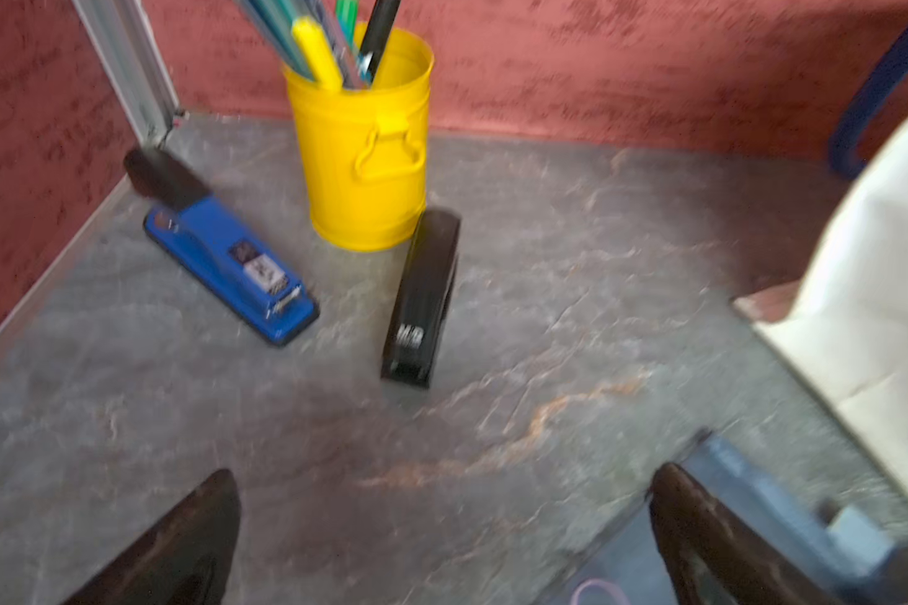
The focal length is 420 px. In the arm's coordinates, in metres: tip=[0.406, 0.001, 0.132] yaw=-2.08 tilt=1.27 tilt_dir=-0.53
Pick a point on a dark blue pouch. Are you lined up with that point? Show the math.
Dark blue pouch: at (770, 500)
Going straight down, the gripper lands at: (423, 593)
Offset right in the picture ≈ 0.177 m
Offset up in the picture ≈ 0.038 m
Picture right, in the arm's axes = (cos(yaw), sin(yaw)) = (cos(-2.08), sin(-2.08)) = (-0.487, -0.873)
Picture up, in the arm's axes = (-sin(yaw), cos(yaw)) = (0.873, -0.487)
Move = offset right × picture right + offset up × picture up = 0.177 × (-0.487, -0.873) + 0.038 × (0.873, -0.487) = (-0.053, -0.173) m
Goal = tip + move = (0.406, 0.001) + (-0.053, -0.173) = (0.353, -0.172) m
Length of the move = √((-0.053)² + (-0.173)²) = 0.181 m
Lined up (within 0.02 m)? 0.181 ≥ 0.02, so no
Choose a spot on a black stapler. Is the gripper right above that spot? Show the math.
Black stapler: at (422, 295)
Going straight down, the gripper lands at: (423, 593)
Offset right in the picture ≈ -0.007 m
Offset up in the picture ≈ 0.121 m
Picture right, in the arm's axes = (cos(yaw), sin(yaw)) = (cos(-2.08), sin(-2.08)) = (-0.487, -0.873)
Picture up, in the arm's axes = (-sin(yaw), cos(yaw)) = (0.873, -0.487)
Move = offset right × picture right + offset up × picture up = -0.007 × (-0.487, -0.873) + 0.121 × (0.873, -0.487) = (0.109, -0.053) m
Goal = tip + move = (0.406, 0.001) + (0.109, -0.053) = (0.515, -0.052) m
Length of the move = √(0.109² + (-0.053)²) = 0.121 m
Lined up (within 0.02 m)? 0.121 ≥ 0.02, so no
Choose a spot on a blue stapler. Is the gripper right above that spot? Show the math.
Blue stapler: at (232, 269)
Going straight down, the gripper lands at: (423, 593)
Offset right in the picture ≈ -0.115 m
Offset up in the picture ≈ 0.130 m
Picture right, in the arm's axes = (cos(yaw), sin(yaw)) = (cos(-2.08), sin(-2.08)) = (-0.487, -0.873)
Picture up, in the arm's axes = (-sin(yaw), cos(yaw)) = (0.873, -0.487)
Move = offset right × picture right + offset up × picture up = -0.115 × (-0.487, -0.873) + 0.130 × (0.873, -0.487) = (0.169, 0.037) m
Goal = tip + move = (0.406, 0.001) + (0.169, 0.037) = (0.575, 0.038) m
Length of the move = √(0.169² + 0.037²) = 0.173 m
Lined up (within 0.02 m)? 0.173 ≥ 0.02, so no
